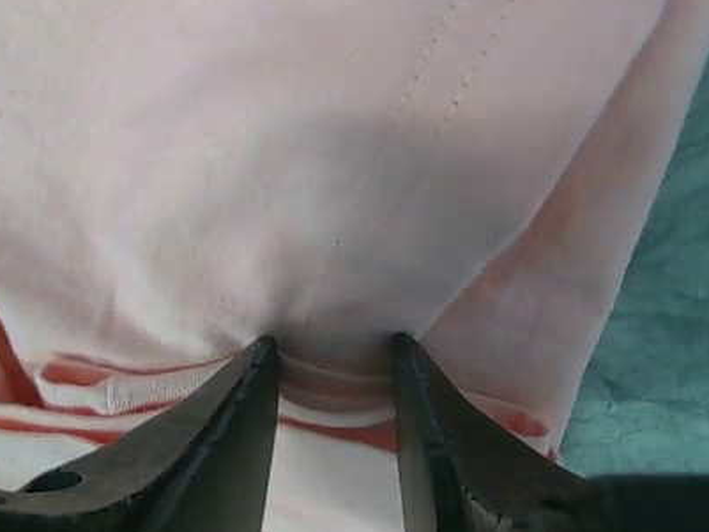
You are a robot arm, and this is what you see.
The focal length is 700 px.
Q: Depth to point (x=338, y=15), please. Report lengths in centimeters.
A: 11.4cm.
Q: Determine whether point (x=110, y=349) is positioned farther from the camera than point (x=174, y=4). Reply YES or NO.
A: YES.
Q: How far off is point (x=313, y=216) from whoever took this picture? Report lengths in centimeters.
A: 12.9cm.
Q: Depth estimate for point (x=218, y=50), please. Report lengths in centimeters.
A: 12.2cm.
Q: Could you estimate how far point (x=36, y=45) is from the camera? Report lengths in centimeters.
A: 12.9cm.
Q: depth of point (x=60, y=260)
Report lengths in centimeters.
A: 14.8cm.
Q: how far is it point (x=110, y=349) to point (x=338, y=15)
Report lengths in centimeters.
A: 8.8cm.
